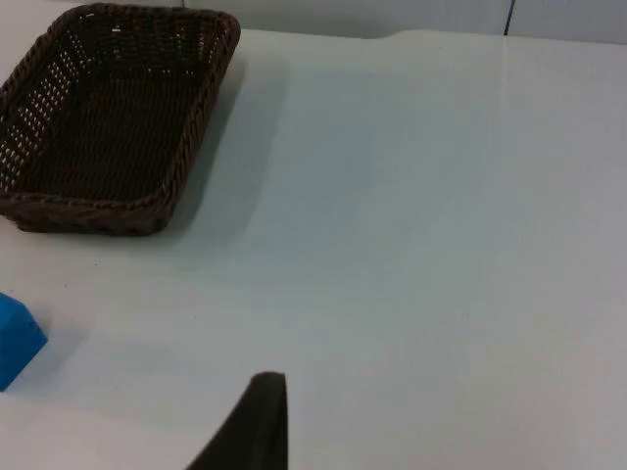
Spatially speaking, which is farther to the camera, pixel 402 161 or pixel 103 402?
pixel 402 161

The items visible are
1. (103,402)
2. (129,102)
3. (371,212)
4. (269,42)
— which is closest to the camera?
(103,402)

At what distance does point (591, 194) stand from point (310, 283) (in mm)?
270

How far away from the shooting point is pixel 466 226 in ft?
1.699

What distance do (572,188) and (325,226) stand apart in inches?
8.99

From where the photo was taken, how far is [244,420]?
9.3cm

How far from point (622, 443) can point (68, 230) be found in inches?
17.82

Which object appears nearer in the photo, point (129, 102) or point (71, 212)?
point (71, 212)

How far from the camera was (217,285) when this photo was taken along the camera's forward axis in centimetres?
48.1

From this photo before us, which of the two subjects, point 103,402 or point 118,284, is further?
point 118,284

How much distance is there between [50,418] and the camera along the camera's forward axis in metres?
0.411

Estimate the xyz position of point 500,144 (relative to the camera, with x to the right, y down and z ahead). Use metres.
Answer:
(0.184, -0.106, 0.589)

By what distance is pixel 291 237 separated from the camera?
0.514 metres

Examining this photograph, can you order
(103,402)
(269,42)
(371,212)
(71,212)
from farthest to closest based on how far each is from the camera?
(269,42), (371,212), (71,212), (103,402)

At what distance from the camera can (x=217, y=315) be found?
46.2 centimetres

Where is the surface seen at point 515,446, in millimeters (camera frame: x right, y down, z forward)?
(132, 126, 391)

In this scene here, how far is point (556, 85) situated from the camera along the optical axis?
0.650m

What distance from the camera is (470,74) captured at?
66.6 cm

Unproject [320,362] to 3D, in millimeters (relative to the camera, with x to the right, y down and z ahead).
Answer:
(6, 81, 433)

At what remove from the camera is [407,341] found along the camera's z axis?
1.457 feet

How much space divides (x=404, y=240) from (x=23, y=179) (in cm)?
35.0

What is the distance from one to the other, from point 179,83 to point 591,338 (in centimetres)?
47.6

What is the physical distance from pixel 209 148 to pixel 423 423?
339mm
